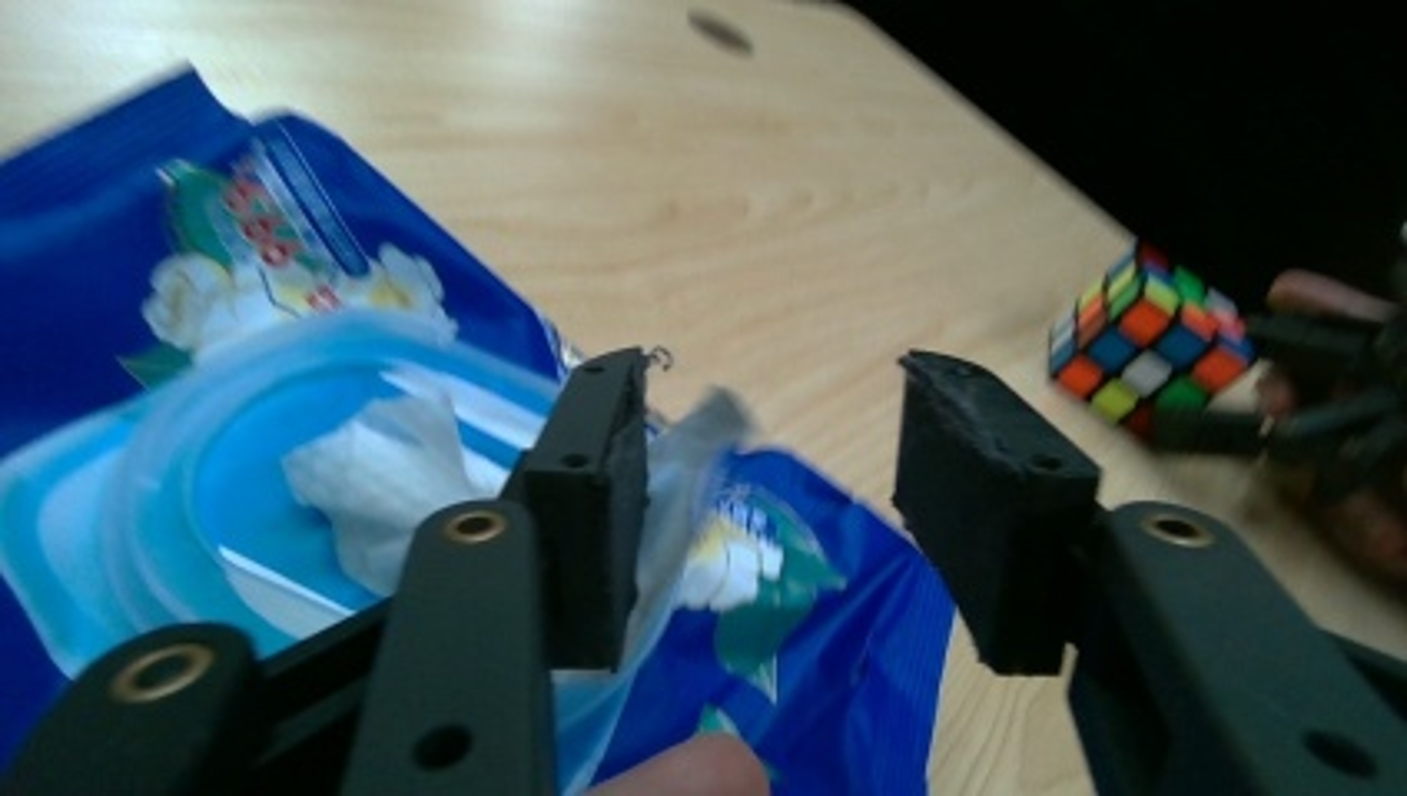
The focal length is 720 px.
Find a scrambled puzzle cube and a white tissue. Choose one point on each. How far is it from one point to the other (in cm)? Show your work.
Scrambled puzzle cube: at (1149, 346), depth ≈ 30.7 cm
White tissue: at (379, 472), depth ≈ 11.5 cm
Difference in the image plane ≈ 24.8 cm
Depth difference = 30.7 - 11.5 = 19.2 cm
Total distance = √(difference in the image plane² + depth difference²) = √(24.8² + 19.2²) = 31.4 cm
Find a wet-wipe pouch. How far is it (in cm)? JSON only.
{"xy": [250, 313], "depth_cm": 13.1}
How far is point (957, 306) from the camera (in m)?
0.346
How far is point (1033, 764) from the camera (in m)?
0.186
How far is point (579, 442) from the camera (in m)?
0.080
